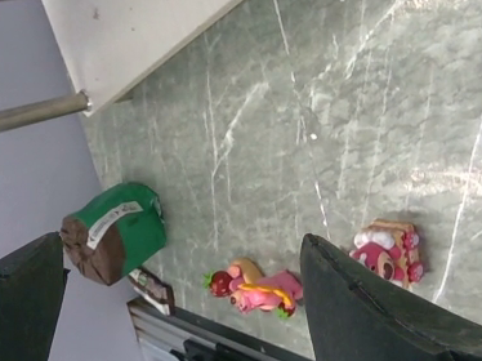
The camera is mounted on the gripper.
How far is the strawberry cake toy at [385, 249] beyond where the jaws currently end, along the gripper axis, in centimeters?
13.2cm

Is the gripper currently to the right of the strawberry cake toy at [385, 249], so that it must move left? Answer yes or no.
no

